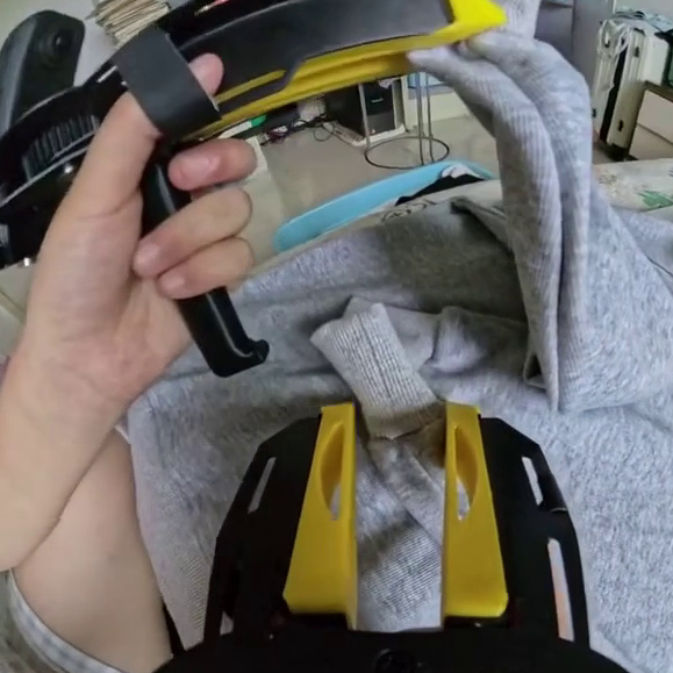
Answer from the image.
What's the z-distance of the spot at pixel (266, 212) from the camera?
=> 166.3 cm
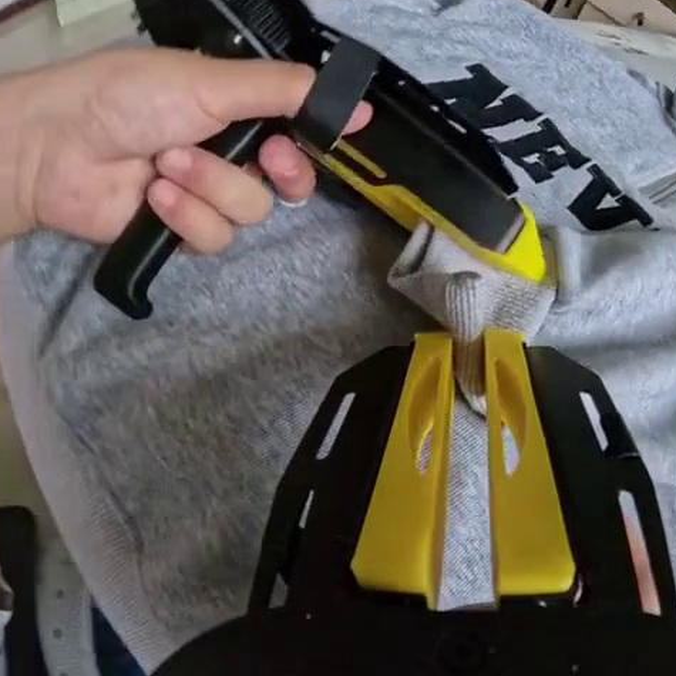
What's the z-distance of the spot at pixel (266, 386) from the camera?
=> 18.0 cm
